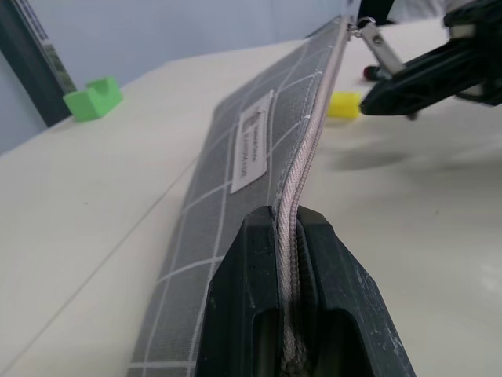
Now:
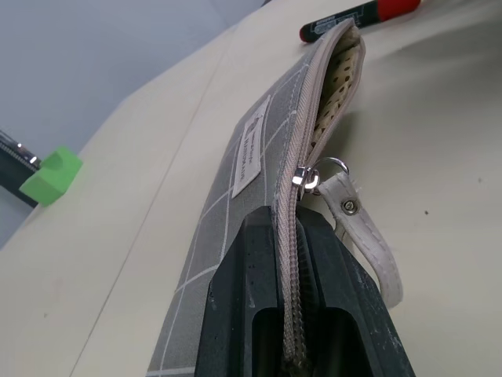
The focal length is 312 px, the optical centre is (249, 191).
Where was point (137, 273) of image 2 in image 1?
[187, 192]
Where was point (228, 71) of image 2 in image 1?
hidden
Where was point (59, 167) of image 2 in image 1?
[103, 93]
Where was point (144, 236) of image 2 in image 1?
[194, 169]
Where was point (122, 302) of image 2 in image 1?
[171, 208]
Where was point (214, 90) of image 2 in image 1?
hidden
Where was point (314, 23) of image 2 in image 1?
[379, 65]
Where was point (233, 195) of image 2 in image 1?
moved
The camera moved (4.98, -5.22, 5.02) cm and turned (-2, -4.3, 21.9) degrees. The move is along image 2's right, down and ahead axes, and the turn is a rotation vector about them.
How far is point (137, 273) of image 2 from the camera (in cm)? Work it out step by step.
Match in image 1: (187, 192)
Lens distortion: small
With the camera's turn undone = (187, 192) rotated by (2, 4.3, -21.9) degrees = (213, 200)
Parallax in x = 213 − 137 = 76 px
Pixels from centre = 213 − 249 = -36 px
Depth = (focal length × move right − pixels from centre × move ahead) / parallax = (312 × 4.98 − (-36) × 5.02) / 76 = (1553.76 − (-180.72)) / 76 = 1734.48 / 76 = 22.8 cm
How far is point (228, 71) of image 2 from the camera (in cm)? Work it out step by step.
Match in image 1: hidden, so can't triangulate
Depth by eye ≈ 44.5 cm
